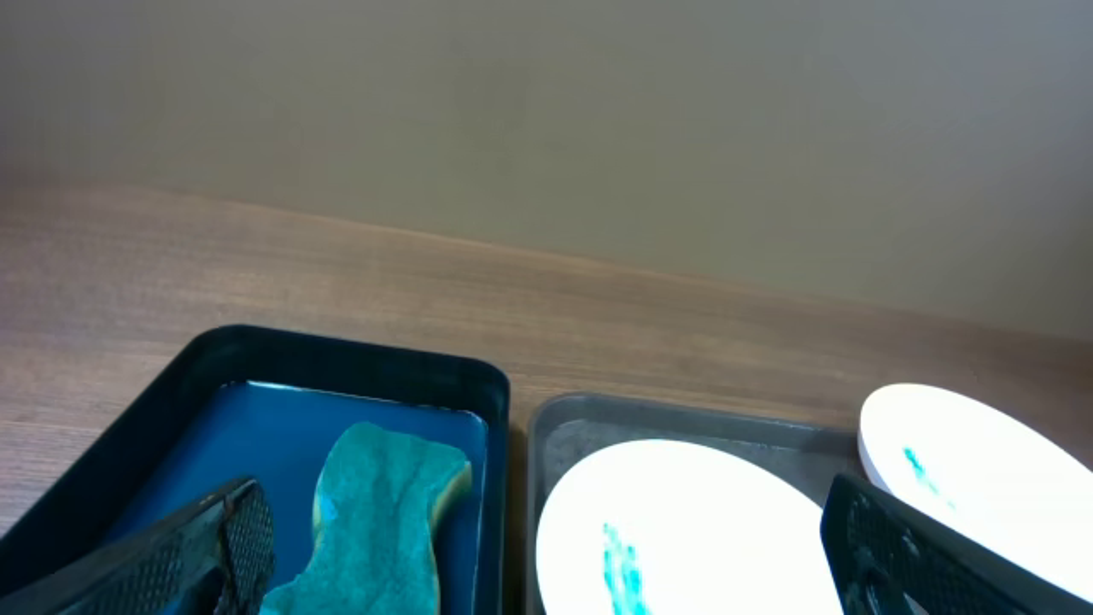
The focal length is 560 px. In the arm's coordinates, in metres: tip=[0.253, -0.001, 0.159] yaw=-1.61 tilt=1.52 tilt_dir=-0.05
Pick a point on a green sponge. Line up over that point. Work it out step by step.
Green sponge: at (393, 479)
Where the gripper would land: below the picture
Offset right in the picture ≈ -0.048 m
Offset up in the picture ≈ 0.127 m
Picture right, in the arm's axes = (cos(yaw), sin(yaw)) = (cos(-1.61), sin(-1.61)) = (-0.039, -0.999)
Picture up, in the arm's axes = (-sin(yaw), cos(yaw)) = (0.999, -0.039)
Move = offset right · picture right + offset up · picture up = -0.048 · (-0.039, -0.999) + 0.127 · (0.999, -0.039) = (0.129, 0.043) m
Target = tip + move = (0.253, -0.001) + (0.129, 0.043) = (0.382, 0.042) m
Length of the move = √(0.129² + 0.043²) = 0.136 m
Already lined up (within 0.02 m)? 0.136 ≥ 0.02, so no
